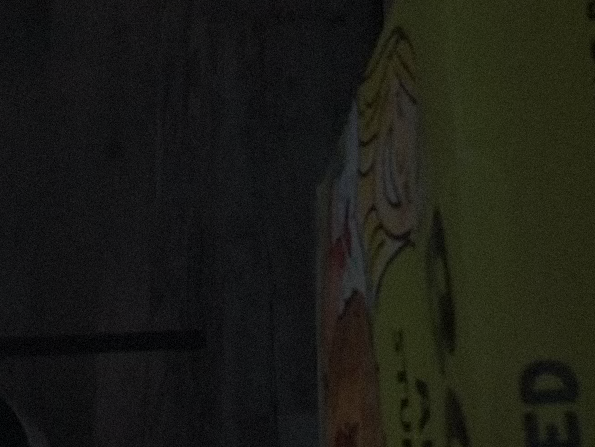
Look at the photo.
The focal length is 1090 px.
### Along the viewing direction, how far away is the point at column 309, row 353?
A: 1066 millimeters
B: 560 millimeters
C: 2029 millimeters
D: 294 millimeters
A

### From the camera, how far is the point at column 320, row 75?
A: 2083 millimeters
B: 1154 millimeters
B

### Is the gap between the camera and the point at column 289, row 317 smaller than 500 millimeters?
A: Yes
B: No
B

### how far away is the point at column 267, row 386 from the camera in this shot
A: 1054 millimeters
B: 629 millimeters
A

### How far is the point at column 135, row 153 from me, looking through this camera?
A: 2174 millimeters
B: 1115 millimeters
B

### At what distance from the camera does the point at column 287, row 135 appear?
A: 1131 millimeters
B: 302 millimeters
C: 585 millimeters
A

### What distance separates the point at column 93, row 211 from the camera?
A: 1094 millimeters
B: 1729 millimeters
A

